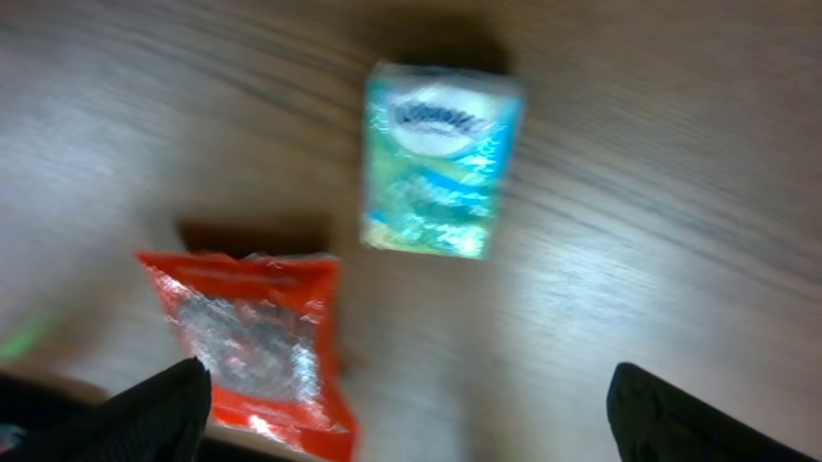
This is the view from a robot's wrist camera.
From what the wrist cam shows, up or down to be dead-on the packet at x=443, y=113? Up.
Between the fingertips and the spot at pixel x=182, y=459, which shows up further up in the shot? The fingertips.
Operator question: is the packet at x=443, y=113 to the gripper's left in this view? No.
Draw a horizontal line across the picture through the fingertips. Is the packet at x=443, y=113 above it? Yes.
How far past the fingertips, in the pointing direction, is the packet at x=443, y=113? ~8 cm.
